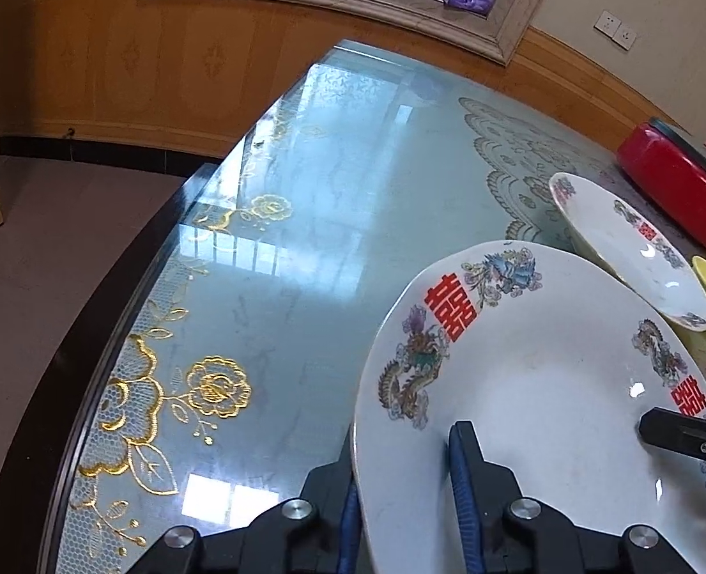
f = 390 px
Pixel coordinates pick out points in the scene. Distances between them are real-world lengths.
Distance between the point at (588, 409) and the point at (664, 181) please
62.5 cm.
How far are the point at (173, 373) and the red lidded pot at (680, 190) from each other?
75.5 cm.
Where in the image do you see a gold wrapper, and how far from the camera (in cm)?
Not in the image.
